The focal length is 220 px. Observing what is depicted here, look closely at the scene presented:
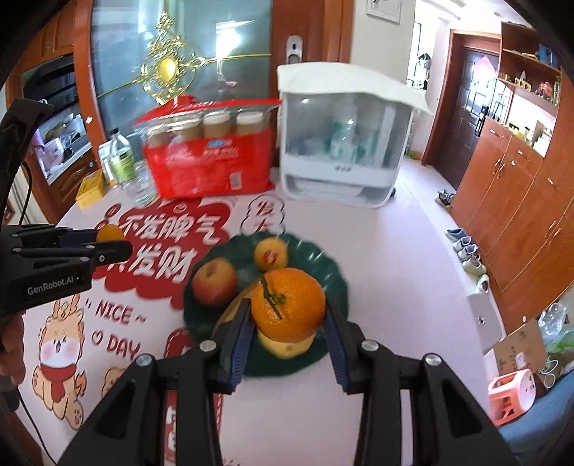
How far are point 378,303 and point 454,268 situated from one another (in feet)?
0.72

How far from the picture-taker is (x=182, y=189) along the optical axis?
18.09 inches

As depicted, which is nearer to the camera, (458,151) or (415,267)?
(415,267)

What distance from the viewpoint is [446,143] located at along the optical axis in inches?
80.46

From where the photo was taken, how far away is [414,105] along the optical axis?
0.932 feet

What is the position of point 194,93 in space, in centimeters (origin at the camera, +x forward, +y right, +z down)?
(45.8, -25.9, -42.5)

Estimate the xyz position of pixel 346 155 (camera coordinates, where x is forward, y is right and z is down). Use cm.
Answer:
(39.0, 11.3, -17.8)

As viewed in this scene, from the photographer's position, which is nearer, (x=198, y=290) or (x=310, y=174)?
(x=198, y=290)

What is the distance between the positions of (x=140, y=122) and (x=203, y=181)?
213 mm

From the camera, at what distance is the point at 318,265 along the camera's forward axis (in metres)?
0.34

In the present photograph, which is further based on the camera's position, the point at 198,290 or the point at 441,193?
the point at 441,193

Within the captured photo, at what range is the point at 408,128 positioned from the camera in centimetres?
32.7

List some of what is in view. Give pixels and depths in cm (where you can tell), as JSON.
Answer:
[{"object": "plate", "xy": [334, 283], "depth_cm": 31.8}, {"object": "pear", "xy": [287, 346]}, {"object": "tangerine", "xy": [289, 305], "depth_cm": 9.8}]

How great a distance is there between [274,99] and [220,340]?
563 millimetres

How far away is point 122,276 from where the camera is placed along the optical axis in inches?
13.06

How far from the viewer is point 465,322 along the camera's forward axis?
0.939 feet

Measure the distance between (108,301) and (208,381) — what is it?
383mm

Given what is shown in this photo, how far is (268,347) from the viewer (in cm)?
23.6
